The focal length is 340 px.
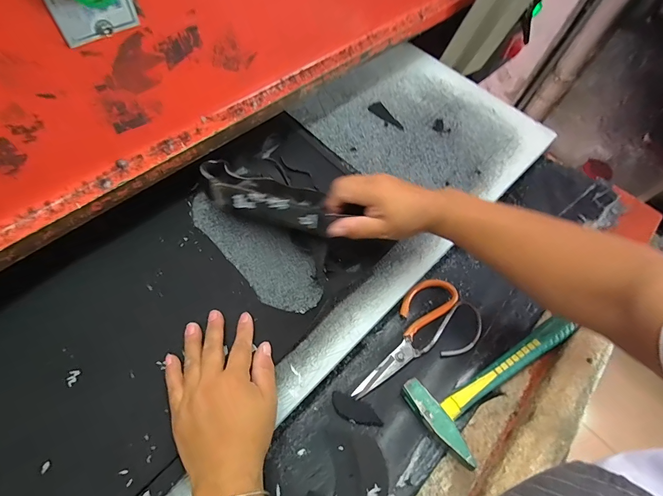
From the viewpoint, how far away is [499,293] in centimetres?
47.3

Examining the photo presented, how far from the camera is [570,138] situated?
179.4 cm

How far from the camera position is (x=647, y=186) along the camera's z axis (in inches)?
66.54

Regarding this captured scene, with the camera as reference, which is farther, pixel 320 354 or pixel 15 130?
pixel 320 354

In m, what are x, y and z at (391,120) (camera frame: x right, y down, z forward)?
(0.104, -0.220, 0.588)

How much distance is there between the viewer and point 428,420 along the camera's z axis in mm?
365

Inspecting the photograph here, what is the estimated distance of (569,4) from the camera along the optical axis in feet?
4.35

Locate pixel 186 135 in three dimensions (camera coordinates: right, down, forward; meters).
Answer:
(-0.172, -0.135, 0.405)

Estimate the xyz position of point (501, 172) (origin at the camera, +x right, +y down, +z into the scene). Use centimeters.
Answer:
(27.9, -12.4, 55.9)

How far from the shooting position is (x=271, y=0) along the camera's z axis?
14.99 inches

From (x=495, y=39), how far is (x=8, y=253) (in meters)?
0.93

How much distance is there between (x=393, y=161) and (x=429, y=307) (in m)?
0.24

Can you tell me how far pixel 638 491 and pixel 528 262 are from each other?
0.630 ft

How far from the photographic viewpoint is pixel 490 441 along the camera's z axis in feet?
1.24

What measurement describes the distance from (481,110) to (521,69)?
3.973ft

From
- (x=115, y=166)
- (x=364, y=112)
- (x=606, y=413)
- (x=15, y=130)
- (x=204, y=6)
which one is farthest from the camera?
(x=606, y=413)

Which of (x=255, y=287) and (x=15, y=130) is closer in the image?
(x=15, y=130)

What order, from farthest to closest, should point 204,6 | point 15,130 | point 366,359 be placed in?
point 366,359, point 204,6, point 15,130

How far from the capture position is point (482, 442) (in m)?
0.38

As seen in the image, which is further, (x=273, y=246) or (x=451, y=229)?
(x=273, y=246)

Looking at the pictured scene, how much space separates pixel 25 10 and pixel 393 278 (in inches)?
16.35

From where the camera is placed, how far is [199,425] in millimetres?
303

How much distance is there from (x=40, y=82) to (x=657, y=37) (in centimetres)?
188.0
